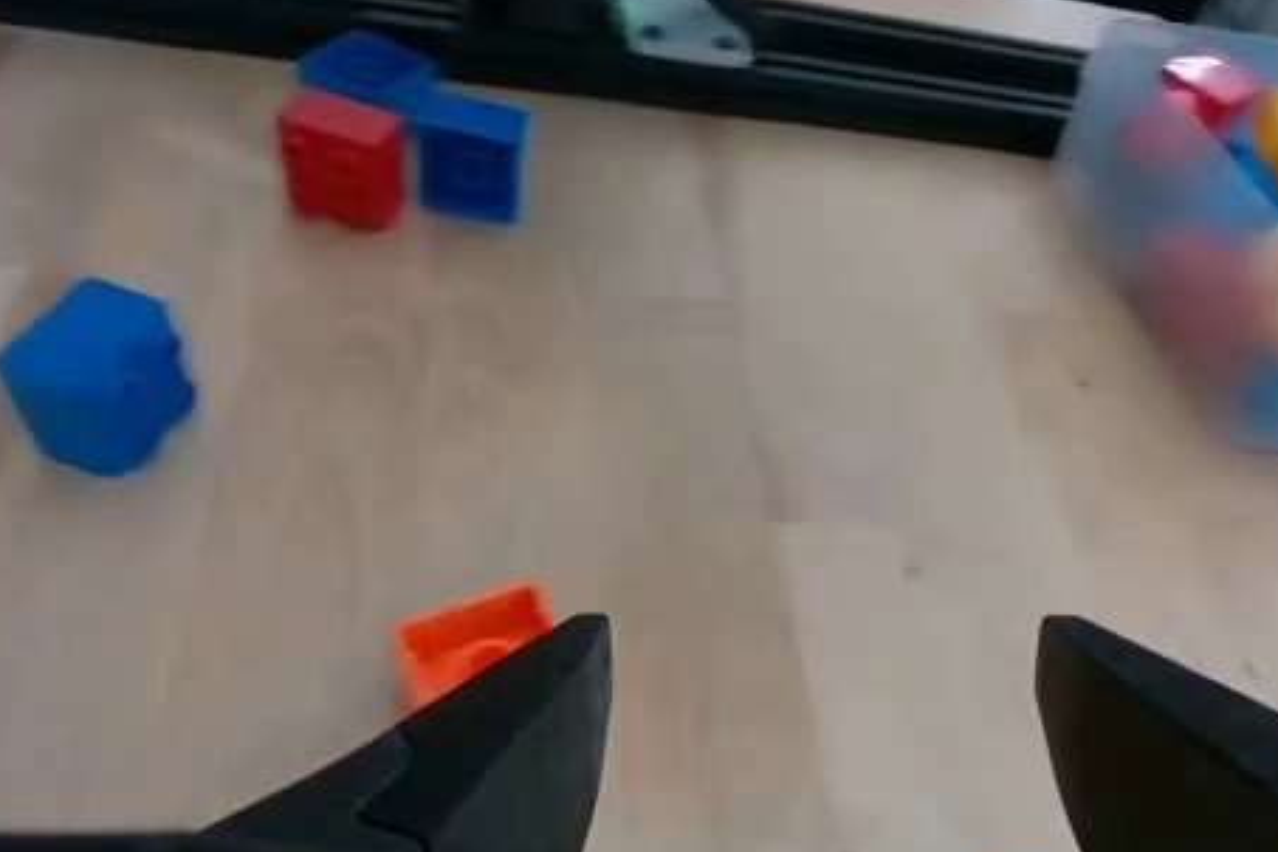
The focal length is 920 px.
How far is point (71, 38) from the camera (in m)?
0.318
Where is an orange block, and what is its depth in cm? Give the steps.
Pixel: (455, 641)
Edge pixels: (403, 669), (544, 598)
Size in the image = √((544 − 403)² + (669 − 598)²) = 158 px
Physical size ≈ 3.1 cm
Distance = focal length × physical size / size in the image = 920 × 3.1 / 158 = 18.1 cm
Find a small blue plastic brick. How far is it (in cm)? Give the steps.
Pixel: (91, 370)
Edge pixels: (34, 438), (169, 323)
Size in the image = √((169 − 34)² + (438 − 323)²) = 177 px
Physical size ≈ 3.9 cm
Distance = focal length × physical size / size in the image = 920 × 3.9 / 177 = 20.3 cm
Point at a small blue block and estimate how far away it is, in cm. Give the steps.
Pixel: (472, 131)
Edge pixels: (464, 216), (474, 101)
Size in the image = √((474 − 464)² + (216 − 101)²) = 115 px
Physical size ≈ 3.6 cm
Distance = focal length × physical size / size in the image = 920 × 3.6 / 115 = 28.8 cm
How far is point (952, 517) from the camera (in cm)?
26.9
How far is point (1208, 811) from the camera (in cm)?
7.3
